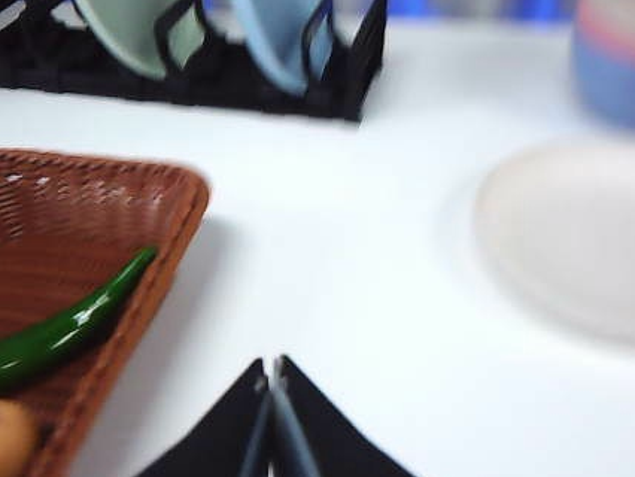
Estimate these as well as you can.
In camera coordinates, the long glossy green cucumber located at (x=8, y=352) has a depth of 36 centimetres.
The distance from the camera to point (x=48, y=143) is 61 centimetres.
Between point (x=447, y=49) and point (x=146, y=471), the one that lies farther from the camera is point (x=447, y=49).
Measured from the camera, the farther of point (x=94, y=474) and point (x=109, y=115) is point (x=109, y=115).
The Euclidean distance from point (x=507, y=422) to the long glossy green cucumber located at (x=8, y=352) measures 28 centimetres.
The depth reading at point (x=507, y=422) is 38 centimetres.
